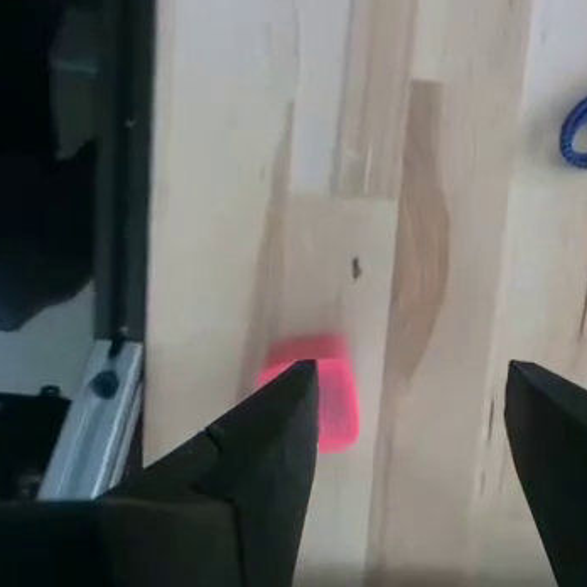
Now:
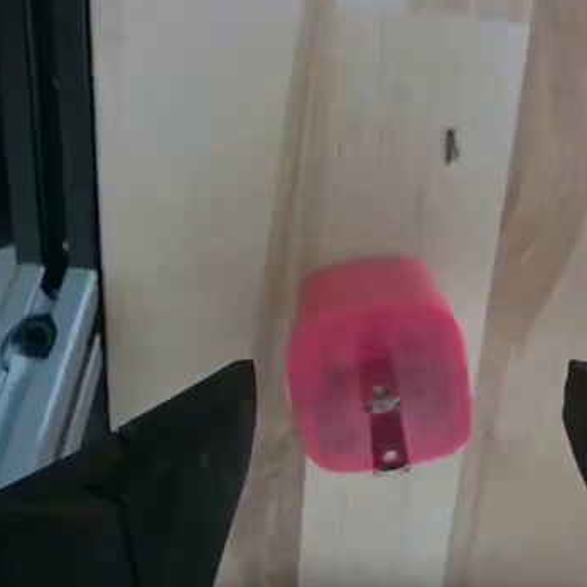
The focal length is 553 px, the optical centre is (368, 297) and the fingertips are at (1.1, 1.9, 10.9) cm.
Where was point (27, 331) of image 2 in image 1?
[99, 381]
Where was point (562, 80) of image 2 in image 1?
[419, 230]
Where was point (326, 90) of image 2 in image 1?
[283, 238]
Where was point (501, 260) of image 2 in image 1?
[390, 335]
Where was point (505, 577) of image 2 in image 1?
[408, 553]
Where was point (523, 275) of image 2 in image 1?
[404, 344]
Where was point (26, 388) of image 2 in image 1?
[99, 419]
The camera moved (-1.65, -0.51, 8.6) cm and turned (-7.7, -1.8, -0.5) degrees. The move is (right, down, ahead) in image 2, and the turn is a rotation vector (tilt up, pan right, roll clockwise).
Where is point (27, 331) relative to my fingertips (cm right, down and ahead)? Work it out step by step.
Match in image 1: (99, 381)
Lens distortion: small
Corrected for the turn = (99, 381) rotated by (7.7, 1.8, 0.5) degrees = (123, 303)
Shift in x = 123 − 27 = 96 px
Pixels from centre = 123 − 368 = -245 px
Depth = (focal length × move right − pixels from centre × move ahead) / shift = (553 × (-1.65) − (-245) × 8.6) / 96 = (-912.45 − (-2107)) / 96 = 1194.55 / 96 = 12.4 cm
Right of the camera = (x − centre x) × depth / focal length = (27 − 368) × 12.4 / 553 = -7.6 cm
Down from the camera = (y − centre y) × depth / focal length = (331 − 297) × 12.4 / 553 = 0.8 cm
Offset = (right, down, depth) − fingertips = (-7.6, 0.8, 12.4) − (1.1, 1.9, 10.9) = (-8.7, -1.1, 1.5) cm
Between the fingers? no
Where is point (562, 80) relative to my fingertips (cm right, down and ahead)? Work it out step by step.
Match in image 1: (419, 230)
Lens distortion: small
Corrected for the turn = (419, 230) rotated by (7.7, 1.8, 0.5) degrees = (439, 153)
Shift in x = 439 − 562 = -123 px
Pixels from centre = 439 − 368 = 71 px
Depth = (focal length × move right − pixels from centre × move ahead) / shift = (553 × (-1.65) − 71 × 8.6) / (-123) = (-912.45 − 610.6) / (-123) = -1523.05 / (-123) = 12.4 cm
Right of the camera = (x − centre x) × depth / focal length = (562 − 368) × 12.4 / 553 = 4.4 cm
Down from the camera = (y − centre y) × depth / focal length = (80 − 297) × 12.4 / 553 = -4.9 cm
Offset = (right, down, depth) − fingertips = (4.4, -4.9, 12.4) − (1.1, 1.9, 10.9) = (3.3, -6.8, 1.5) cm
Between the fingers? no
